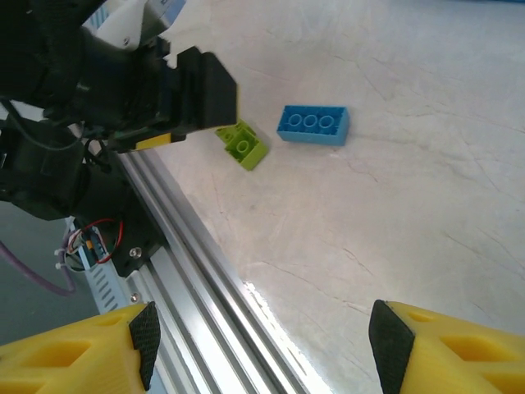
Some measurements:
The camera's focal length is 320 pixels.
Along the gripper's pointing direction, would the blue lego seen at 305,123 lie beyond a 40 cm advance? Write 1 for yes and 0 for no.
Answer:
0
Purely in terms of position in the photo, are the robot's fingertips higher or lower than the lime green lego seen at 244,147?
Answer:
In the photo, the robot's fingertips appear lower than the lime green lego seen at 244,147.
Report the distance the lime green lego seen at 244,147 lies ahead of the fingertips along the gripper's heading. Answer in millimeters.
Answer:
Around 262 mm forward.
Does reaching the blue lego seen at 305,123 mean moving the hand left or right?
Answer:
The answer is right.
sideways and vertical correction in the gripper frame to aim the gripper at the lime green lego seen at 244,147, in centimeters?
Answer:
In the gripper frame, pointing the fingers straight at the lime green lego seen at 244,147 calls for a shift of 1.7 cm left and 3.0 cm down.
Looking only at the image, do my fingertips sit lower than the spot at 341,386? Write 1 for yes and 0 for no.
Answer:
0.
